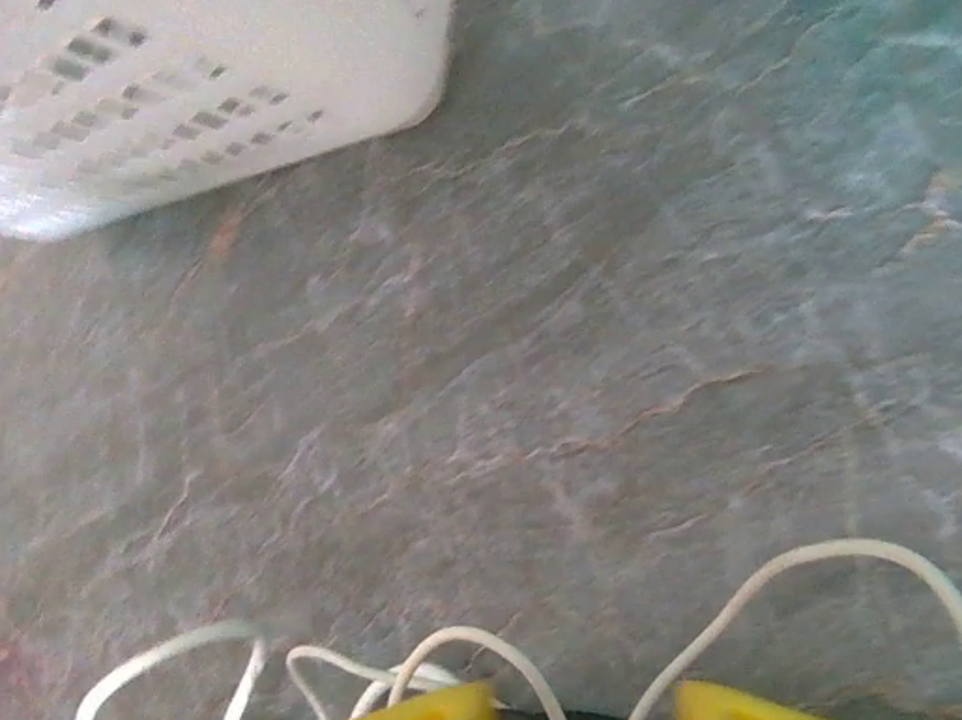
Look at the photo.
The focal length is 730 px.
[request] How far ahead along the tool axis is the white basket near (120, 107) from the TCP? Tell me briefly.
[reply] The axial distance from the jaws to the white basket near (120, 107) is 9.6 cm.
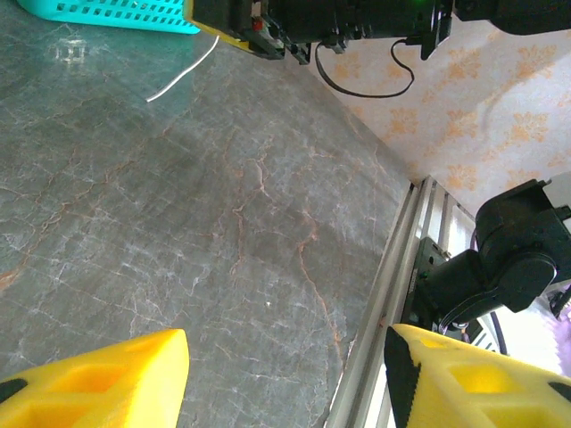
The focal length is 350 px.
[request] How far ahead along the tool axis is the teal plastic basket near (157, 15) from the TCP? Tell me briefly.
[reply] The axial distance from the jaws to the teal plastic basket near (157, 15) is 33.1 cm.
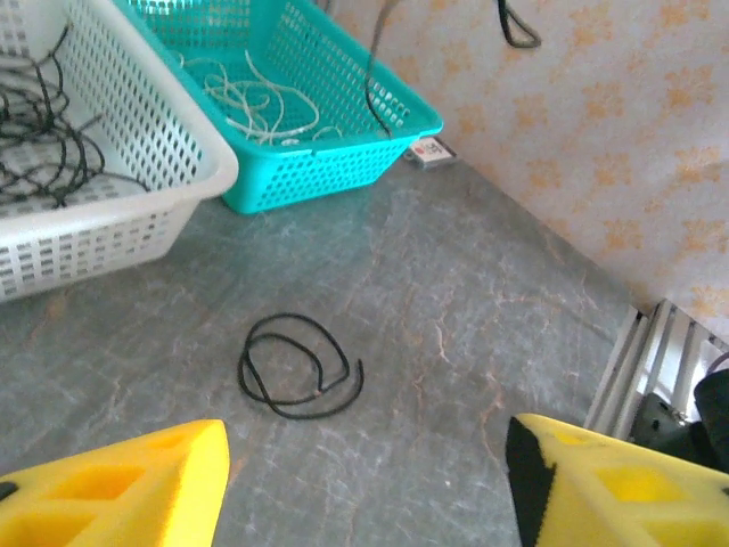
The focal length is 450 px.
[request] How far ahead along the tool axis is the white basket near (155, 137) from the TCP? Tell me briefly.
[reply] The axial distance from the jaws to the white basket near (155, 137) is 30.3 cm.
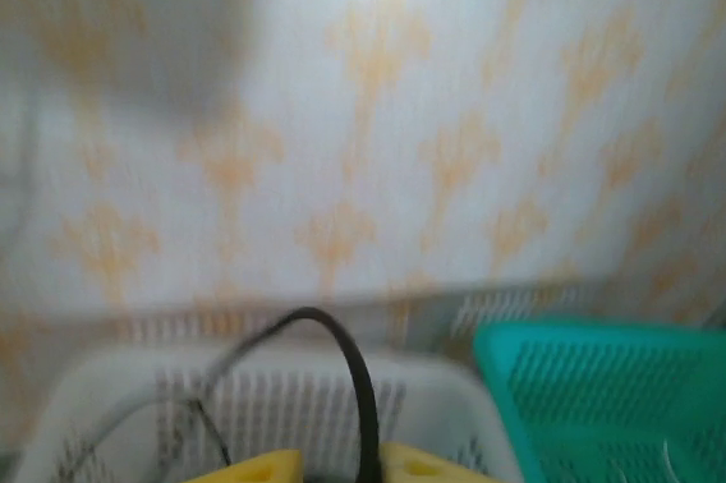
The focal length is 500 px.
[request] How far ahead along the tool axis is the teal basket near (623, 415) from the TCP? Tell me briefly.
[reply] The axial distance from the jaws to the teal basket near (623, 415) is 28.0 cm.
